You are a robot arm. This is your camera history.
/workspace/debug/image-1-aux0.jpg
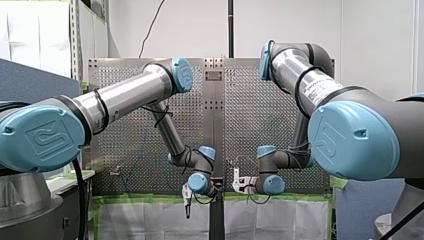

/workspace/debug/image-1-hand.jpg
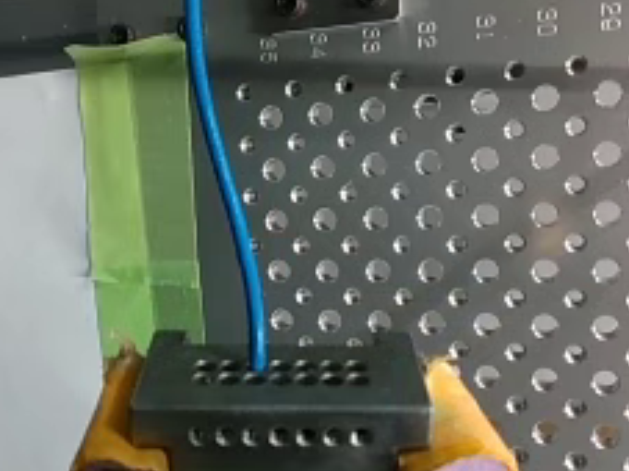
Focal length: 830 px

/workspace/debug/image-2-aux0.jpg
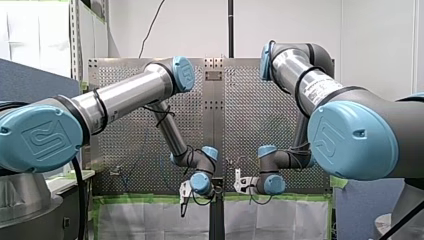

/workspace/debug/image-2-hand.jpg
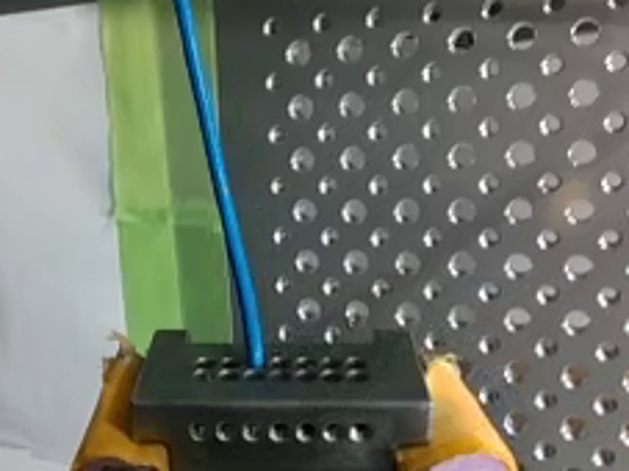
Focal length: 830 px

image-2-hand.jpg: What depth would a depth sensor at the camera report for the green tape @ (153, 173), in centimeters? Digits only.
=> 34.5
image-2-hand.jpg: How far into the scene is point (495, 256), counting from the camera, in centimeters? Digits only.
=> 30.7
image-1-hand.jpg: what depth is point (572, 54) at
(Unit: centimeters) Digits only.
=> 29.1
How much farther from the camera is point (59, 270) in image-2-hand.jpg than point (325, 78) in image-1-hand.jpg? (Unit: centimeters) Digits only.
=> 5.3
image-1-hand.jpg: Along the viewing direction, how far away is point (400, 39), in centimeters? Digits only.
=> 30.6
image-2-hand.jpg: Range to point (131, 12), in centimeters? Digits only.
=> 33.5
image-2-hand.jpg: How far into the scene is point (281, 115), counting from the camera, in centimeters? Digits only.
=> 32.3
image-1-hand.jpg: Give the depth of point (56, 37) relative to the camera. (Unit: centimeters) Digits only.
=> 35.5
